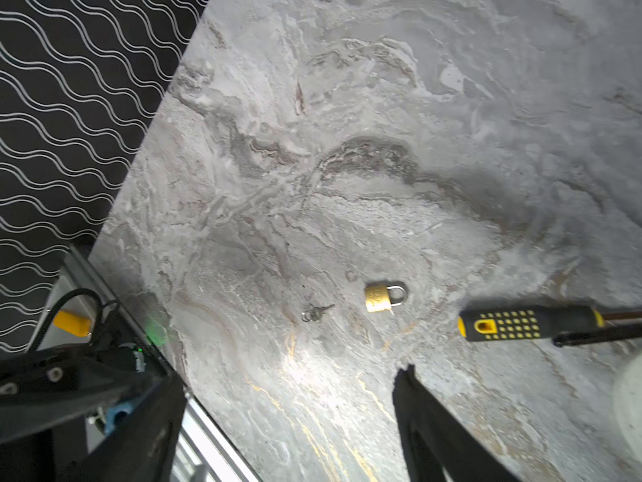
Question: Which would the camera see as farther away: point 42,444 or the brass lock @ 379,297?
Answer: brass lock @ 379,297

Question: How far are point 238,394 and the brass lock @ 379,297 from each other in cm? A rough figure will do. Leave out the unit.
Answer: 22

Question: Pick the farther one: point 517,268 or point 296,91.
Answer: point 296,91

